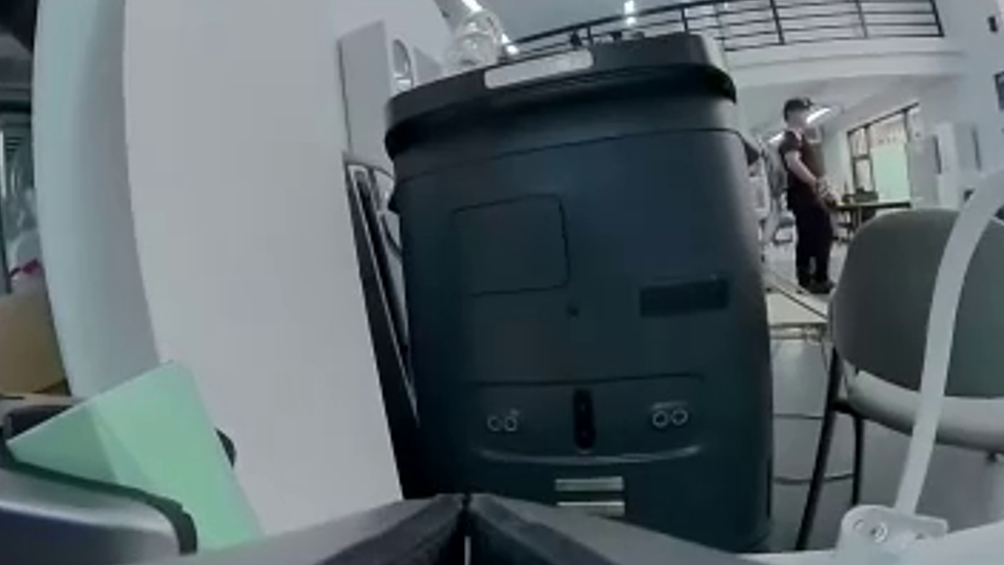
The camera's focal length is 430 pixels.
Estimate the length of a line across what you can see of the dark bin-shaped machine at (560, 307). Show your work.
True span ≈ 49.3 cm
Edges: (412, 323), (761, 287)
Span in pixels = sqrt((761 - 412)^2 + (323 - 287)^2) = 351 px
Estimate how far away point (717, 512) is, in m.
0.532
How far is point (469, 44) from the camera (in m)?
0.519
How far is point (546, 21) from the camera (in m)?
5.769
